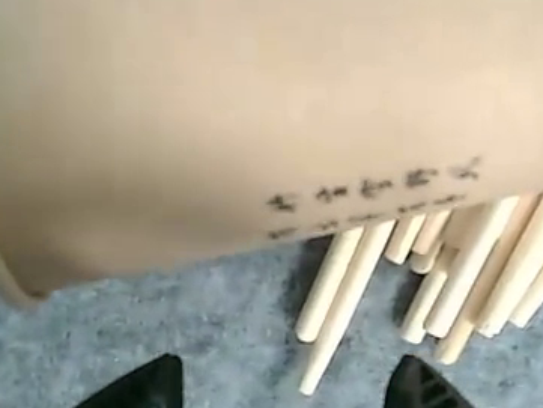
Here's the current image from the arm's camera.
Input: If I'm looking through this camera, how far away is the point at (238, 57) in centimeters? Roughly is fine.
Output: 8
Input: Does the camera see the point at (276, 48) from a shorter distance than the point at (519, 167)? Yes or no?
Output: yes
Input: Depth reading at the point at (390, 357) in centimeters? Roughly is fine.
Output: 17
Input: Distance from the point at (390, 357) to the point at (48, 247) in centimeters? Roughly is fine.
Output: 11
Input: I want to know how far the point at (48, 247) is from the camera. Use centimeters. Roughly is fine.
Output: 9
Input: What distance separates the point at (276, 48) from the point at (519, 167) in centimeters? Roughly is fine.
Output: 4
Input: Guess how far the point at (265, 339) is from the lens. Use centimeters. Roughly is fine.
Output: 17
